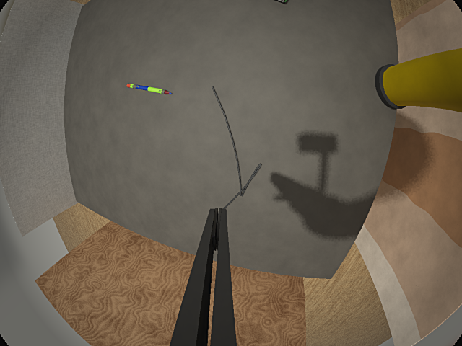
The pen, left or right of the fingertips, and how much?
Left 6.7 inches
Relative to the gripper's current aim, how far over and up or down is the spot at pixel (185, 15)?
Left 3.4 inches, up 11.1 inches
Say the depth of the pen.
12.7 inches
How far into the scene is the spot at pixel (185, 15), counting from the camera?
10.2 inches
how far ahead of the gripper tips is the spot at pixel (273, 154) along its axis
7.6 inches
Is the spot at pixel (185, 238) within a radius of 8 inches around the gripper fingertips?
Nope
